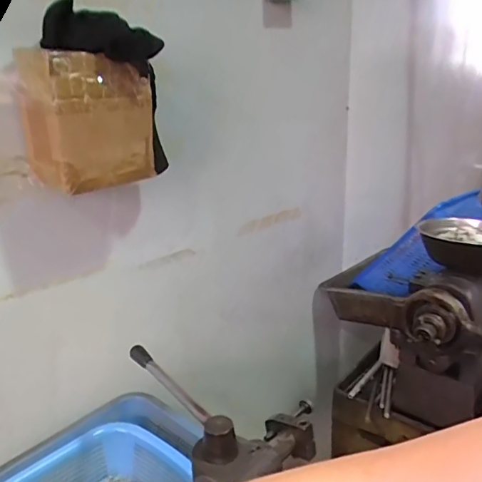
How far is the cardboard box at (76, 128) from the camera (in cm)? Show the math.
Edges: (84, 52), (84, 192)
Real size ≈ 19.4 cm
Apparent size = 192 - 52 = 140 px
Focal length ≈ 480 px
Depth = focal length × real size / apparent size = 480 × 19.4 / 140 = 66.5 cm
